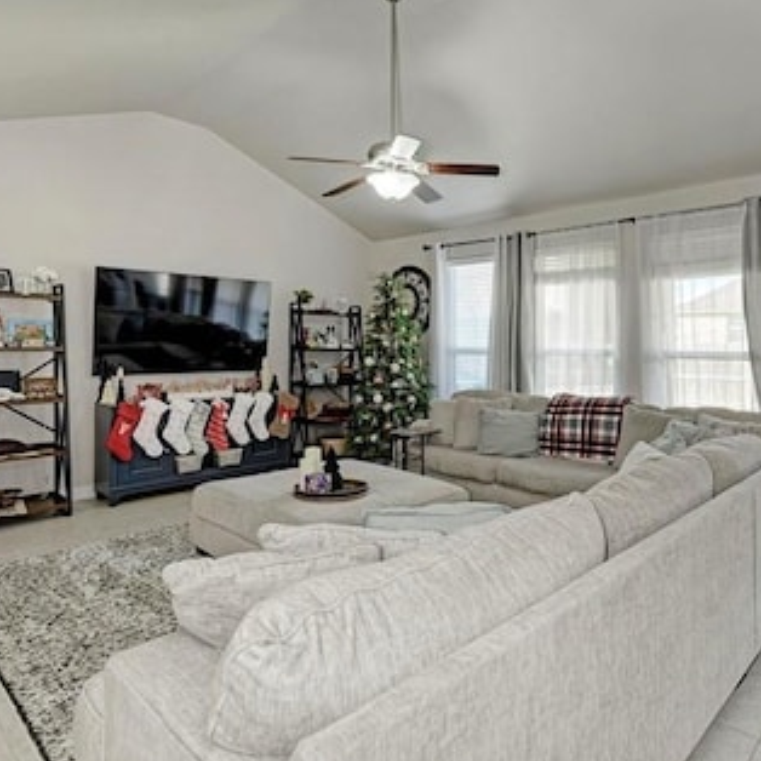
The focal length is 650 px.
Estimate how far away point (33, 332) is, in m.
4.746
